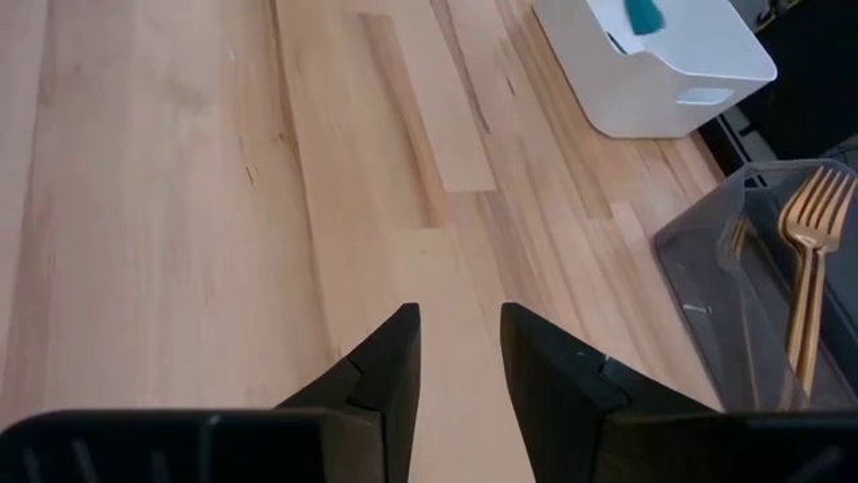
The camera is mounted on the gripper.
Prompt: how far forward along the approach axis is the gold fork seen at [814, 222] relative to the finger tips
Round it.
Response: 21 cm in the pointing direction.

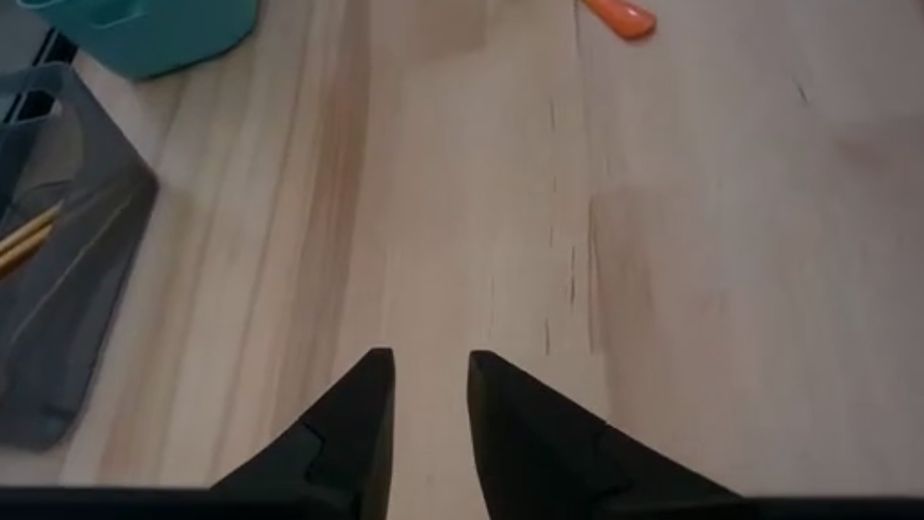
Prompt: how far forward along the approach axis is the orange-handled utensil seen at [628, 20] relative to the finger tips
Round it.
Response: 22 cm in the pointing direction.

